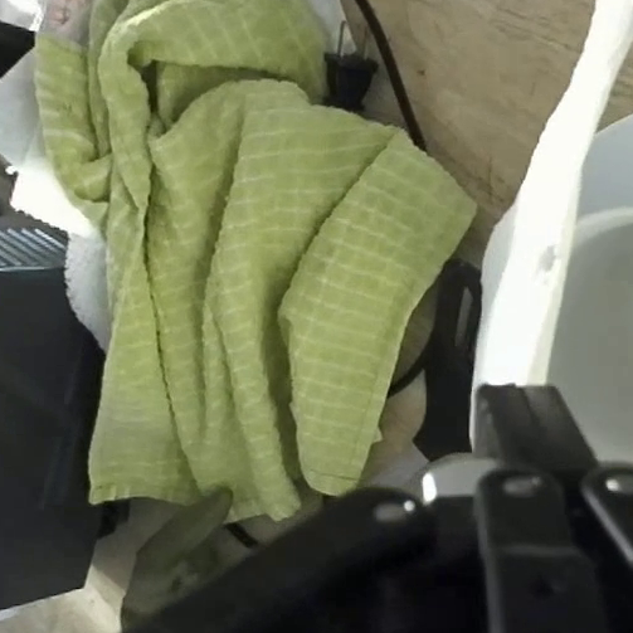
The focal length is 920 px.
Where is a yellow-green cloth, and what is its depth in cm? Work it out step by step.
Location: (276, 212)
Endpoints: (96, 223), (448, 176)
Span in the image = √((448 − 96)² + (223 − 176)²) = 355 px
Physical span ≈ 17.4 cm
Depth = focal length × physical span / span in the image = 920 × 17.4 / 355 = 45.1 cm
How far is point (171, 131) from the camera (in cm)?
43.9
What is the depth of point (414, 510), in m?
0.120
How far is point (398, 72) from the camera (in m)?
0.463
